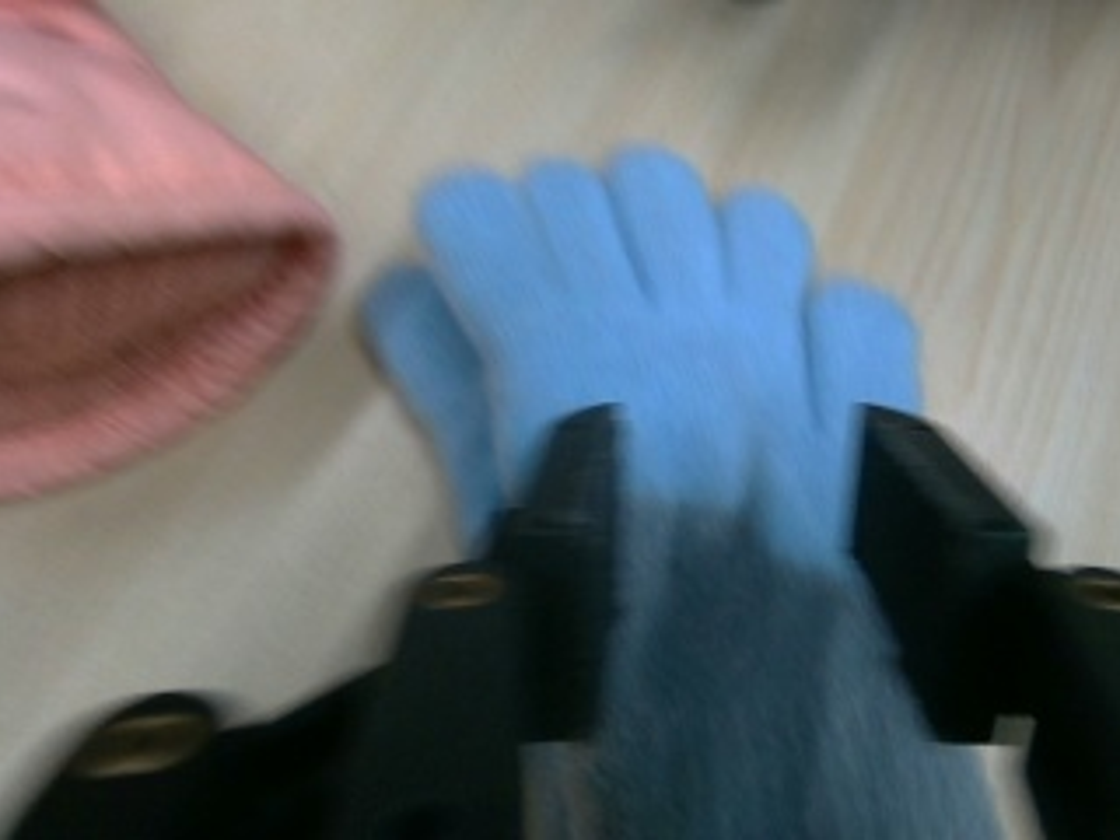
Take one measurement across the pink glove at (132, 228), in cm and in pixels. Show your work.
True size: about 6.5 cm
Edge pixels: (132, 456), (133, 47)
Size in the image = sqrt((133 - 132)^2 + (456 - 47)^2) = 409 px
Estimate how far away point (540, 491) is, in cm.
8.0
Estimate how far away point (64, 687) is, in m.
0.114
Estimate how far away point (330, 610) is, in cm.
12.4
